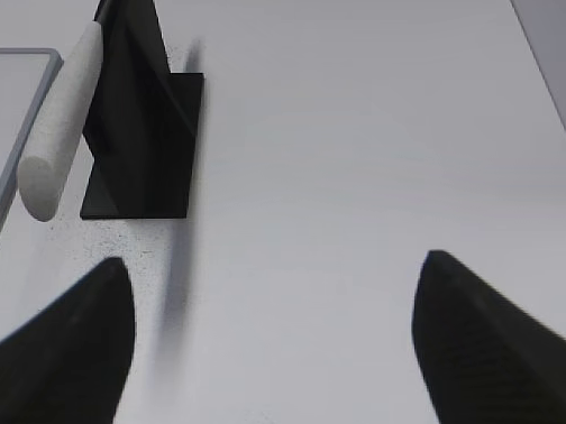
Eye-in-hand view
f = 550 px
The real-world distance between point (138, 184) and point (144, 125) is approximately 1.7 in.
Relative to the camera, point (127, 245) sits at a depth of 15.4 in.
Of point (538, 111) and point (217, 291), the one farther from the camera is point (538, 111).
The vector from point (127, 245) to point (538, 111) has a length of 13.5 in.
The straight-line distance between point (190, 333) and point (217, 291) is 1.3 in.
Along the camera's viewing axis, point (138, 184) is 15.1 in out.
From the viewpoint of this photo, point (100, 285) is 4.0 in away.
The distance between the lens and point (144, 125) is 15.3 in.
